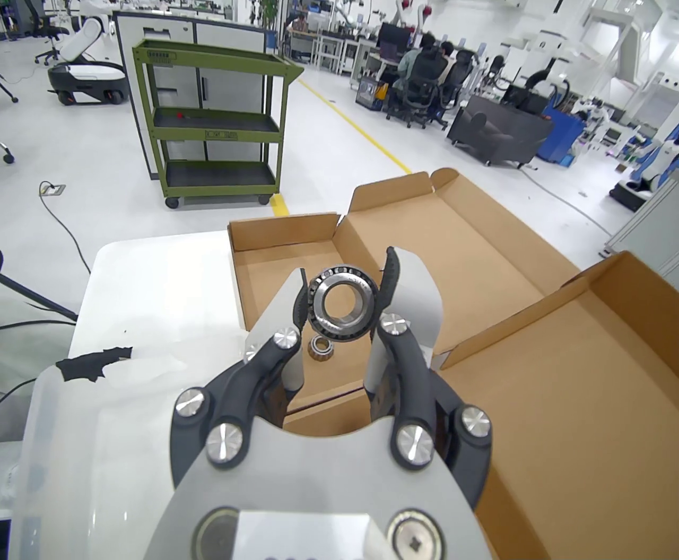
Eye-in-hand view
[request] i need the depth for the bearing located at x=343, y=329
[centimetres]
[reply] 11.8
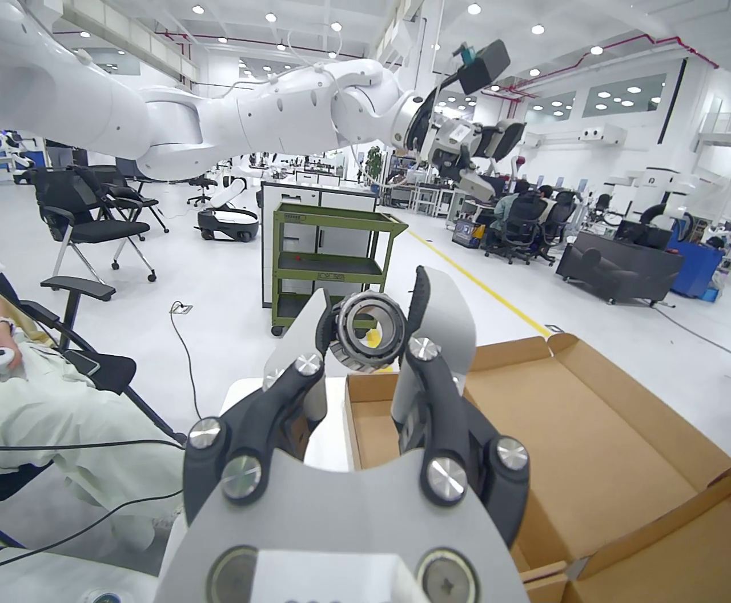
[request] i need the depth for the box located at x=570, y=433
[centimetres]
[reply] 39.0
